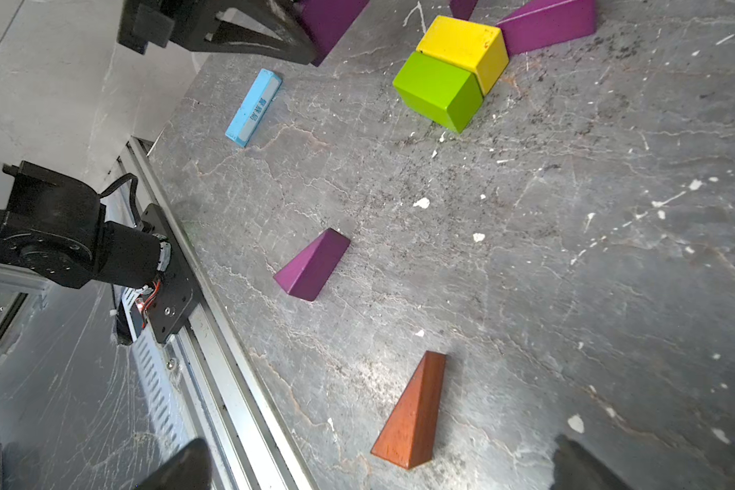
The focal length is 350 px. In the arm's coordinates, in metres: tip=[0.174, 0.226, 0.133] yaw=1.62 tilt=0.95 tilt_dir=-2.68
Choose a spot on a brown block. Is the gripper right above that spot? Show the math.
Brown block: pixel (404, 444)
Spot straight below the gripper: (495, 429)
Error right in the image ≈ -0.042 m
Error up in the image ≈ -0.007 m
Image right, in the arm's axes = (cos(yaw), sin(yaw)) = (cos(1.62), sin(1.62)) = (-0.049, 0.999)
Image up, in the arm's axes = (-sin(yaw), cos(yaw)) = (-0.999, -0.049)
Move = error right × image right + error up × image up = -0.042 × (-0.049, 0.999) + (-0.007) × (-0.999, -0.049) = (0.009, -0.042) m
New position = tip + move = (0.174, 0.226) + (0.009, -0.042) = (0.183, 0.184) m
Length of the move = √(0.009² + (-0.042)²) = 0.043 m
Lined up (within 0.02 m)? 0.043 ≥ 0.02, so no
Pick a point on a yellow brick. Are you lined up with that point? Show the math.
Yellow brick: pixel (463, 43)
Spot straight below the gripper: (495, 429)
Error right in the image ≈ 0.010 m, ignoring height (the point only appears left of the landing spot because of the viewpoint)
Error up in the image ≈ 0.234 m
Image right, in the arm's axes = (cos(yaw), sin(yaw)) = (cos(1.62), sin(1.62)) = (-0.049, 0.999)
Image up, in the arm's axes = (-sin(yaw), cos(yaw)) = (-0.999, -0.049)
Move = error right × image right + error up × image up = 0.010 × (-0.049, 0.999) + 0.234 × (-0.999, -0.049) = (-0.234, -0.001) m
New position = tip + move = (0.174, 0.226) + (-0.234, -0.001) = (-0.060, 0.225) m
Length of the move = √((-0.234)² + (-0.001)²) = 0.234 m
Lined up (within 0.02 m)? 0.234 ≥ 0.02, so no
